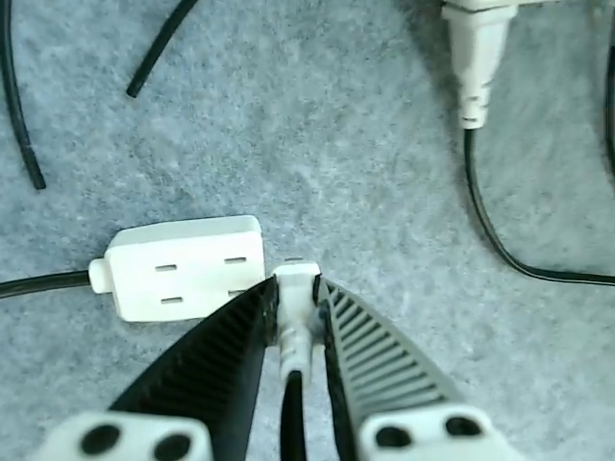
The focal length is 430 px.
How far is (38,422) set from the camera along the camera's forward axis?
171 mm

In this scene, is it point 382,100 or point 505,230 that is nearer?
point 382,100

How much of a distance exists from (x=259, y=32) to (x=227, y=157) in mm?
40

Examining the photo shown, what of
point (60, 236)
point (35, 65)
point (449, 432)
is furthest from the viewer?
point (60, 236)

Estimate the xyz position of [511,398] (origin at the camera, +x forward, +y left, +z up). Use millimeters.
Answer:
(218, -102, -83)

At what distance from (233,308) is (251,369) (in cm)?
2.0

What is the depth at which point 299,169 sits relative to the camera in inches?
6.00

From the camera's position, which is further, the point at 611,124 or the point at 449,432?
the point at 611,124

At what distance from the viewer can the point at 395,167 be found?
15.9 cm

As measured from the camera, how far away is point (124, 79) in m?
0.13

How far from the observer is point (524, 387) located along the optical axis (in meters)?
0.22

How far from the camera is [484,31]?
123 millimetres

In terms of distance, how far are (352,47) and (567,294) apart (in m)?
0.15

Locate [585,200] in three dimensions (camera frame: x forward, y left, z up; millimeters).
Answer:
(180, -115, 13)

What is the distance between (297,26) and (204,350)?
99mm

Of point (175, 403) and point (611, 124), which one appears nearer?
point (175, 403)

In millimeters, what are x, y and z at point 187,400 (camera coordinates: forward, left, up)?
(84, 23, -32)

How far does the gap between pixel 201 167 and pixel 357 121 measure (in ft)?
0.18

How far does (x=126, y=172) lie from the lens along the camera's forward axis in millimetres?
142

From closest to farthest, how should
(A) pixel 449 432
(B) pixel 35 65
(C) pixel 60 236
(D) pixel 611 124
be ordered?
(A) pixel 449 432, (B) pixel 35 65, (C) pixel 60 236, (D) pixel 611 124

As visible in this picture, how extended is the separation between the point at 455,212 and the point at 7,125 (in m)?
0.16

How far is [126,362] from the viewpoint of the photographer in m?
0.17

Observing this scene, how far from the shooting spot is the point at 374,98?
0.484 feet
